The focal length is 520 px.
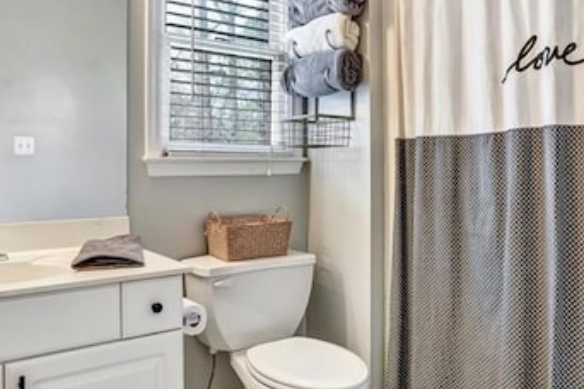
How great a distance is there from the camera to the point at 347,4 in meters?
2.01

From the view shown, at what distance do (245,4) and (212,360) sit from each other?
5.02 feet

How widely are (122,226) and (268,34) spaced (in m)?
1.05

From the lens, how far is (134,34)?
6.51 ft

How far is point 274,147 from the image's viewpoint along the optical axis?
2.34 meters

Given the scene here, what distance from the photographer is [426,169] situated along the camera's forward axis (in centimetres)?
200

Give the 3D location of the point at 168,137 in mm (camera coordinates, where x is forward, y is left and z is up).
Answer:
(2079, 491, 231)

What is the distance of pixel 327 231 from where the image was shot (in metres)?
2.36

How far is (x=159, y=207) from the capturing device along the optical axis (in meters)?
2.07

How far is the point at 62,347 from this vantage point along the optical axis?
143 cm

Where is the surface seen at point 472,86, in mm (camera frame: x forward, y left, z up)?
(1822, -636, 385)

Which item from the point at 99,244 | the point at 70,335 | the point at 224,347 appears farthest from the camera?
the point at 224,347

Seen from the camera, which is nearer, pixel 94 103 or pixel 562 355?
pixel 562 355

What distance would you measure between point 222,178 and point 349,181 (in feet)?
1.77

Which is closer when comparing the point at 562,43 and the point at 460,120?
the point at 562,43

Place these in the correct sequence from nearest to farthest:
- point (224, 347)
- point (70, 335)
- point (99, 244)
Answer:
point (70, 335) → point (99, 244) → point (224, 347)

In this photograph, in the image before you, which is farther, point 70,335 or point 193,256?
point 193,256

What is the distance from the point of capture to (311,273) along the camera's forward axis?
221 cm

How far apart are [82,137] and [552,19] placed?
5.29 feet

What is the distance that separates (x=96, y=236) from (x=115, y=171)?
0.24 m

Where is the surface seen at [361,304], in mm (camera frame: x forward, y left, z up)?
(2192, -289, -453)

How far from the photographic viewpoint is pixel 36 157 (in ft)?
5.94

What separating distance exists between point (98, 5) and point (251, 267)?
1.12 meters
